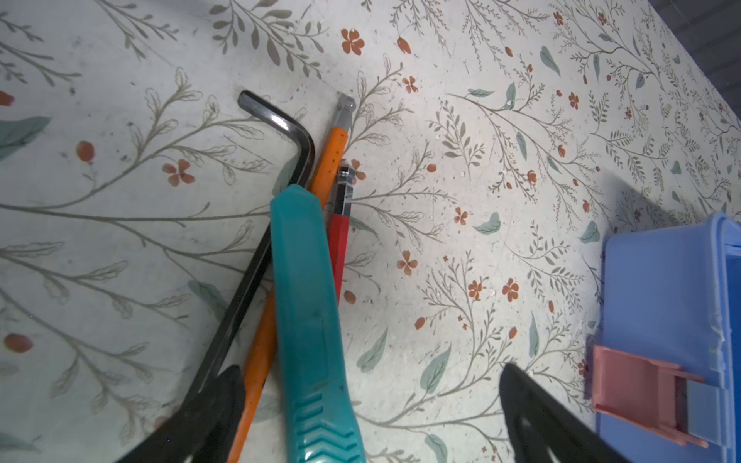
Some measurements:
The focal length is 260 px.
Input: If each object's y is its pixel distance from the top edge of the image, which is nearer zero, the teal utility knife near (305, 288) or the black hex key near (288, 132)?
Output: the black hex key
Input: Would pushing the black hex key near (288, 132) toward the gripper mean moving it leftward in the camera's view?
Output: no
